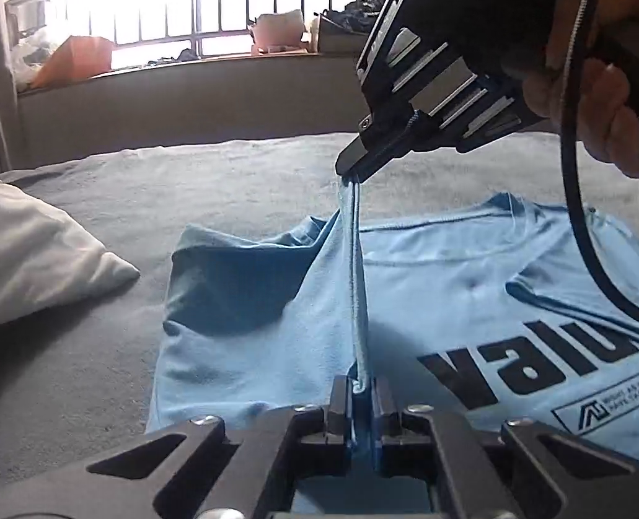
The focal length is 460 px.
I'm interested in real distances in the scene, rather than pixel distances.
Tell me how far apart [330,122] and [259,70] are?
28.6 centimetres

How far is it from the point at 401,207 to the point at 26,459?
1.264 ft

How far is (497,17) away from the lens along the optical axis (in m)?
0.173

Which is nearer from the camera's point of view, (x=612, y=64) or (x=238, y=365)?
(x=612, y=64)

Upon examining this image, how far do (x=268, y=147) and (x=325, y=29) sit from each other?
3.225 feet

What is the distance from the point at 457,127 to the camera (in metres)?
0.259

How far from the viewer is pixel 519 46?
177mm

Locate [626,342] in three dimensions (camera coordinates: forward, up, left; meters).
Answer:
(0.227, -0.049, -0.182)

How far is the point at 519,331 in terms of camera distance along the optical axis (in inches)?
9.85

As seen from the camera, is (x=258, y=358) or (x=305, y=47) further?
(x=305, y=47)

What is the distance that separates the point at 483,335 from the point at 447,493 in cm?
19.8

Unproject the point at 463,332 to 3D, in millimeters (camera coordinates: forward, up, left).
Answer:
(253, -42, -82)

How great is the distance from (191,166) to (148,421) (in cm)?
48.5

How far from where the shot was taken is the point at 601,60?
0.445 ft

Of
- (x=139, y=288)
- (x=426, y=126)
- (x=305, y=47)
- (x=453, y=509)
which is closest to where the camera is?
(x=453, y=509)

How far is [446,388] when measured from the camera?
0.213 m

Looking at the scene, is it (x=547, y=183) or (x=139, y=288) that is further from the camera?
(x=547, y=183)

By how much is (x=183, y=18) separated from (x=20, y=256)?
195.4 centimetres

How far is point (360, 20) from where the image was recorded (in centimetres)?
148.0

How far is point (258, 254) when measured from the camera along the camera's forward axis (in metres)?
0.299

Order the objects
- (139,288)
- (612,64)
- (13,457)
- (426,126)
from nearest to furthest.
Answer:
(612,64)
(13,457)
(426,126)
(139,288)

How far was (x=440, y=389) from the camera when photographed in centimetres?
21.1

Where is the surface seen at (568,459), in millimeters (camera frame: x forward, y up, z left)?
(69, -36, -44)
